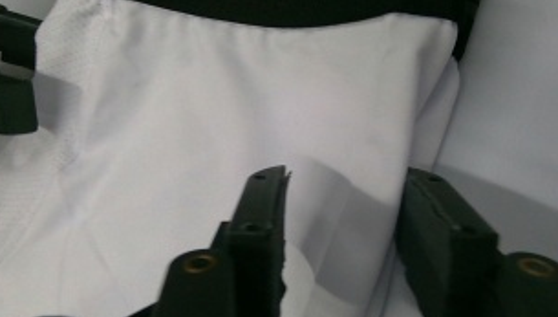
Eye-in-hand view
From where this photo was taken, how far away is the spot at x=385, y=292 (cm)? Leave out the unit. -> 10.3
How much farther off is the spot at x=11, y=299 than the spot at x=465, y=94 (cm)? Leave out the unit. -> 5.2
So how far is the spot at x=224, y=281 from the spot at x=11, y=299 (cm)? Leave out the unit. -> 14.8
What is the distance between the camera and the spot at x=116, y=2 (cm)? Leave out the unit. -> 14.9
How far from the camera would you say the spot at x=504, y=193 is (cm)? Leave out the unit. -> 9.8
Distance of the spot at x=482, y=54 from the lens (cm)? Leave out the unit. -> 11.3
